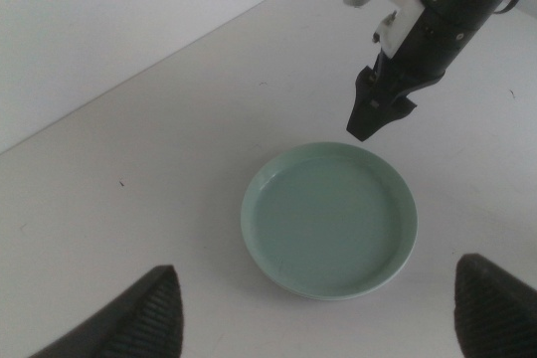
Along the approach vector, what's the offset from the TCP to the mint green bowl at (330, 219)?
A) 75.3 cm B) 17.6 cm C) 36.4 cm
C
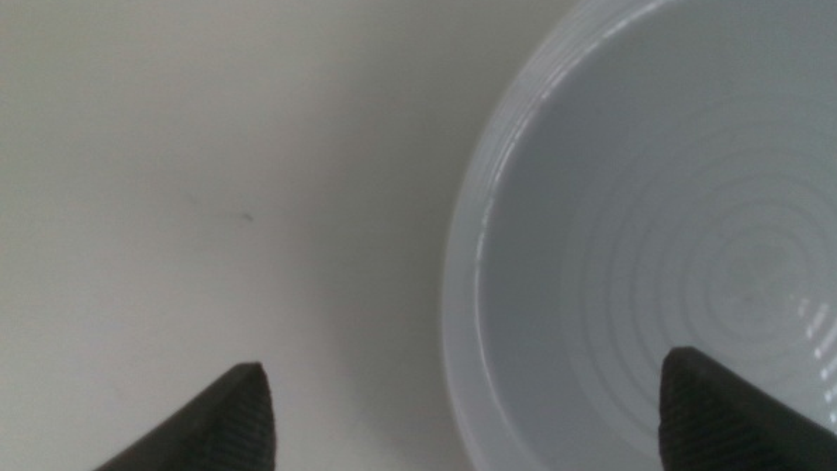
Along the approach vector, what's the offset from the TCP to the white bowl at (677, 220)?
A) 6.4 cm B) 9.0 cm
A
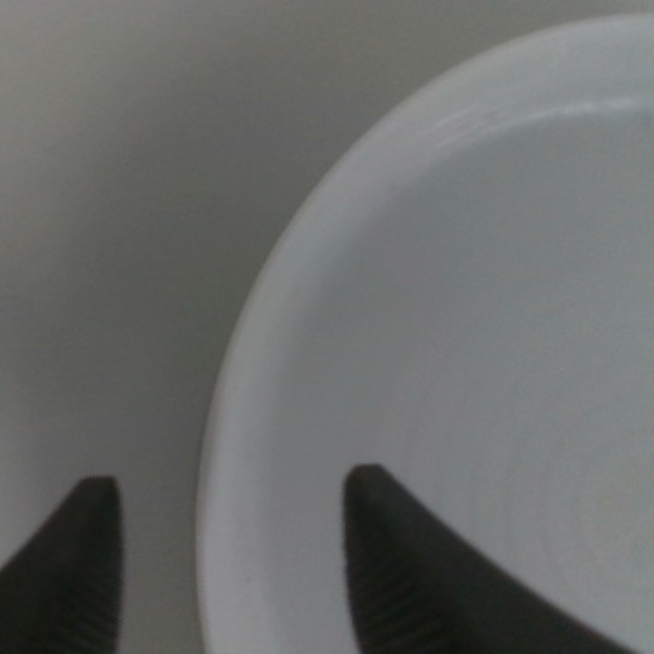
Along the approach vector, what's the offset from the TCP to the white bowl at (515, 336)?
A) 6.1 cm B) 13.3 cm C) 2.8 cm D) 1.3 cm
A
